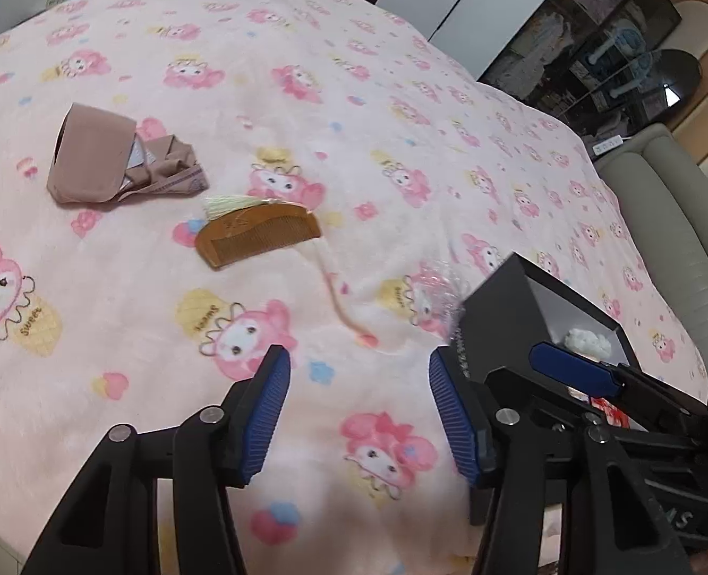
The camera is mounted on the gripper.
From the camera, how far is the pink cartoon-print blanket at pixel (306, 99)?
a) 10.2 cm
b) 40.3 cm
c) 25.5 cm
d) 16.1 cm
b

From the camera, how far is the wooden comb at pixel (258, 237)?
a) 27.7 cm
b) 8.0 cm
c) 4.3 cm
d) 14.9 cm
a

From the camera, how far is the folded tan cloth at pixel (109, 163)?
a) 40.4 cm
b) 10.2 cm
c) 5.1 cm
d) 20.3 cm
d

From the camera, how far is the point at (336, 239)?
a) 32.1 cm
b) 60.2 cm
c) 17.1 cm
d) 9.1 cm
a

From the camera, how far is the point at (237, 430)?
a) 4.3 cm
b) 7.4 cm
b

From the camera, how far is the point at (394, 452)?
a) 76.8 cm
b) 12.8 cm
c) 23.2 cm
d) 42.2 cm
c

